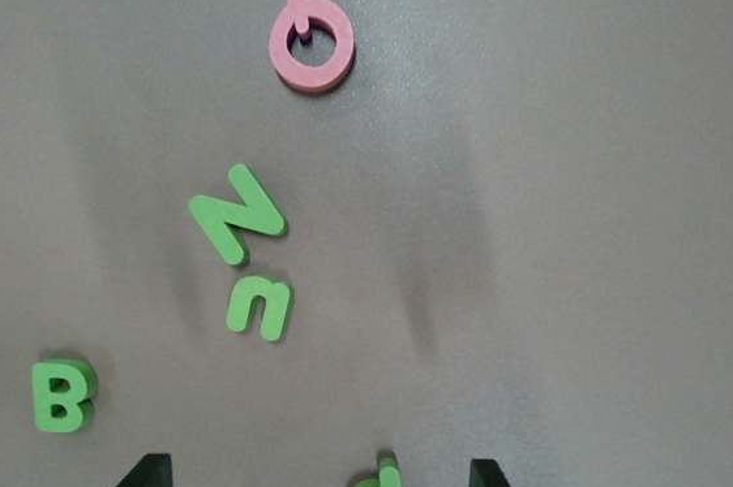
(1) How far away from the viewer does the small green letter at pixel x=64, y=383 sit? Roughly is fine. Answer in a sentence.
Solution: The camera is separated from the small green letter at pixel x=64, y=383 by 9 in.
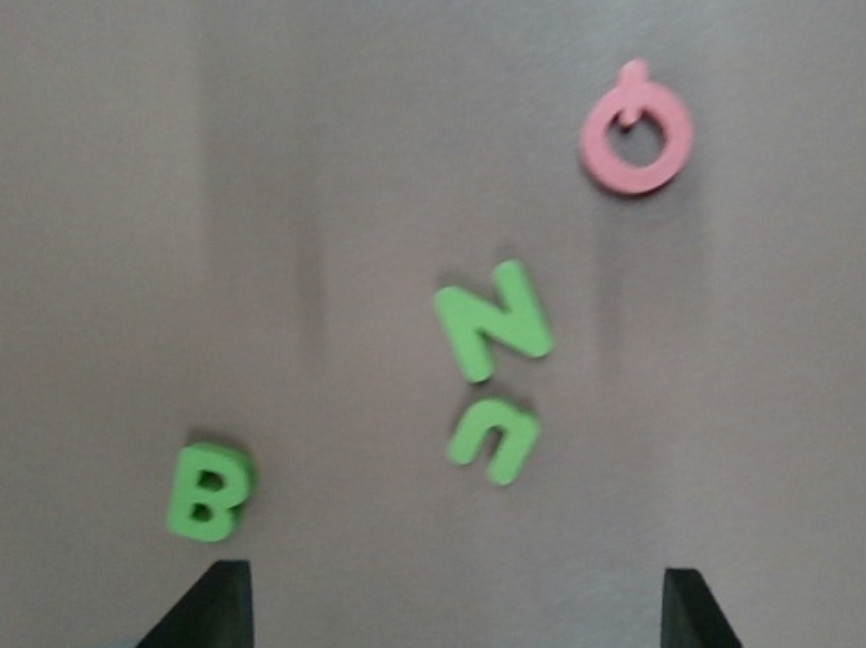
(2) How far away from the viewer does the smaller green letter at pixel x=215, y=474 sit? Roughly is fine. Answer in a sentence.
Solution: The camera is separated from the smaller green letter at pixel x=215, y=474 by 9 in.
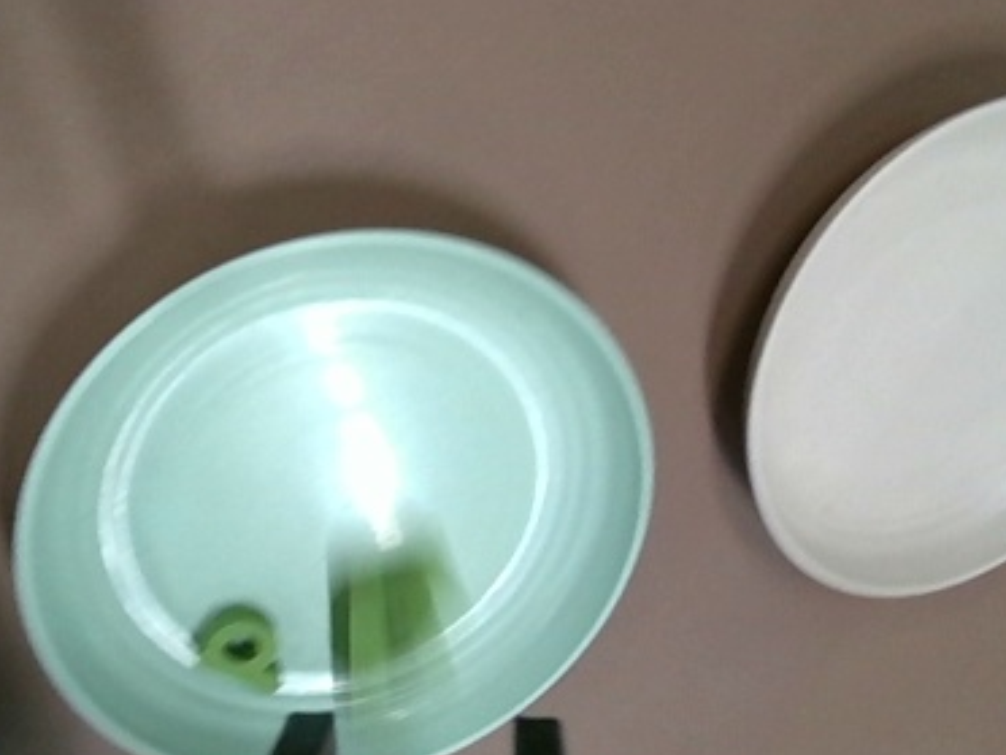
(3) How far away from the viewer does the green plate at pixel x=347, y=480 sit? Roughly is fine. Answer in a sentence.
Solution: The camera is separated from the green plate at pixel x=347, y=480 by 13 in.
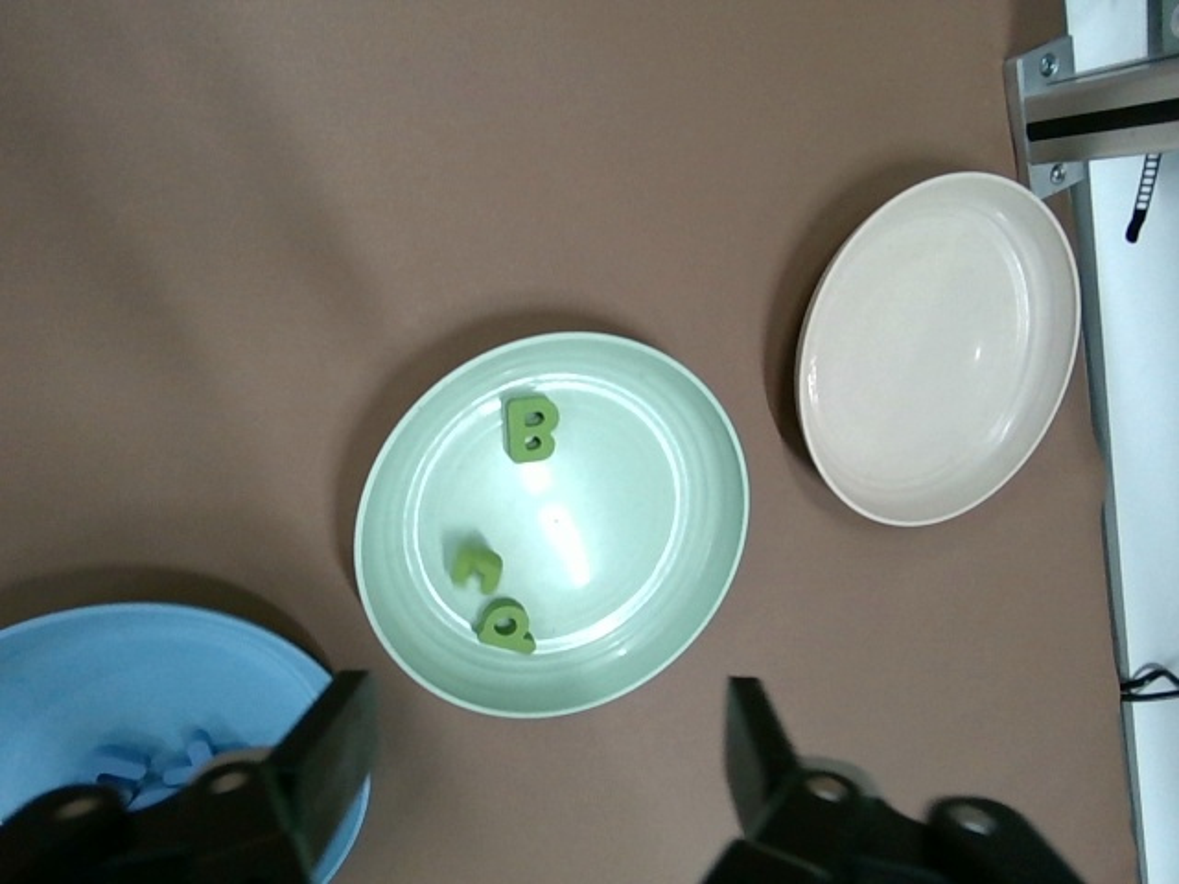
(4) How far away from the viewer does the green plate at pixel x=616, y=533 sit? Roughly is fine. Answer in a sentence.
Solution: The camera is separated from the green plate at pixel x=616, y=533 by 15 in.
